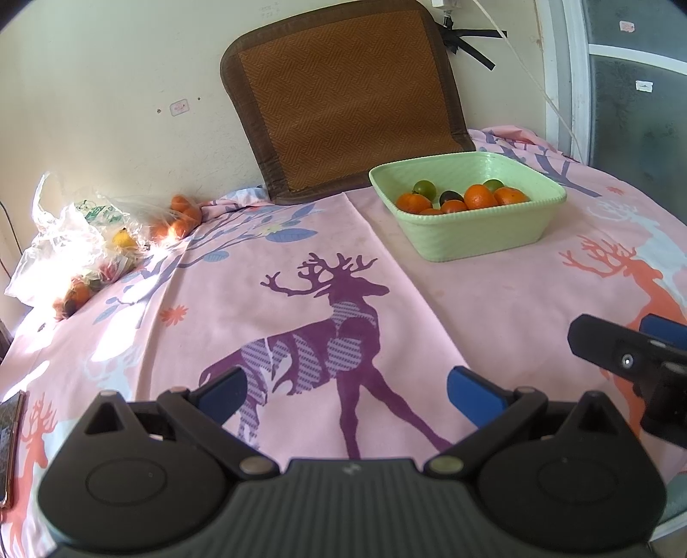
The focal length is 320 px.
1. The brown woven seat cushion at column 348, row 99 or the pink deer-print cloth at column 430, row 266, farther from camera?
the brown woven seat cushion
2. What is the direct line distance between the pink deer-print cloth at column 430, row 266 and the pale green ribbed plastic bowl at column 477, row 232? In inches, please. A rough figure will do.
2 inches
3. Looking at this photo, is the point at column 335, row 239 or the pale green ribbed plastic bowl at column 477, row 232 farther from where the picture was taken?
the point at column 335, row 239
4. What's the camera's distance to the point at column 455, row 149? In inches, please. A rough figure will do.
20 inches
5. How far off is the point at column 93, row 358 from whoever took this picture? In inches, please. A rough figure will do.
10 inches
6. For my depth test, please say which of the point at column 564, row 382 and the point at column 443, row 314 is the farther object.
the point at column 443, row 314
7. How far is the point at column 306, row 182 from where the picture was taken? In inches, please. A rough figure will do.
20 inches
